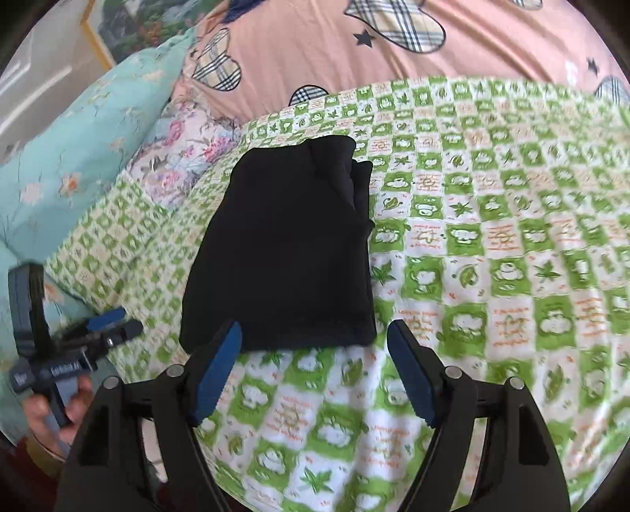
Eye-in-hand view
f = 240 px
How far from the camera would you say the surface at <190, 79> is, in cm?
About 52.0 centimetres.
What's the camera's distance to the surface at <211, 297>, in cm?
About 21.4 centimetres.
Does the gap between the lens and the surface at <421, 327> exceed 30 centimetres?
No.
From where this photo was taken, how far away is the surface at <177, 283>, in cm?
About 34.8 centimetres.
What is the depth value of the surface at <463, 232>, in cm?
About 20.6 centimetres.
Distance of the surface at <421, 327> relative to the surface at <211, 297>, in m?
About 0.188 metres.
